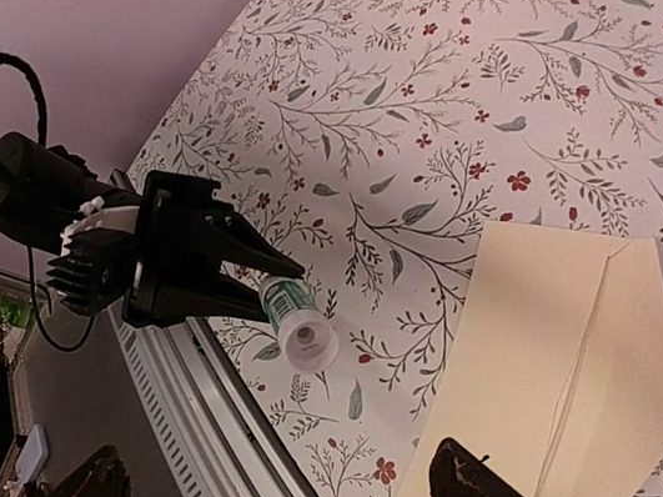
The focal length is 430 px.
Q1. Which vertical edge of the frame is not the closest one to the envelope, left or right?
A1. left

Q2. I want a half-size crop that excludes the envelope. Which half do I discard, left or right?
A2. right

